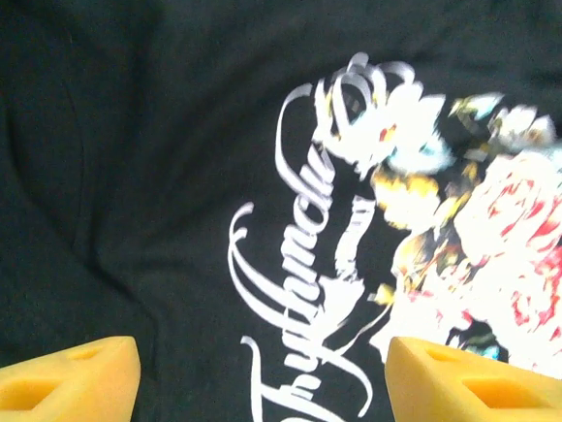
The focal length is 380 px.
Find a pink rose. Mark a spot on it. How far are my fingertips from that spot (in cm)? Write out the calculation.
Where the fingertips would meet: pixel (262, 358), depth: about 9.3 cm
Pink rose: pixel (511, 216), depth: about 20.6 cm
Forward = object depth - fingertip depth = 20.6 - 9.3 = 11.3 cm
Right of the fingertips: about 13.8 cm
Down from the fingertips: about -3.4 cm
Straight-line distance = sqrt(forward^2 + right^2 + down^2) = sqrt(11.3^2 + 13.8^2 + (-3.4)^2) = 18.2 cm
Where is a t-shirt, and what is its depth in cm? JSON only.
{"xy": [264, 182], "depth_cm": 17.9}
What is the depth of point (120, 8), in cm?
16.5
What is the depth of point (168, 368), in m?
0.159
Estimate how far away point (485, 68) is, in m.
0.220
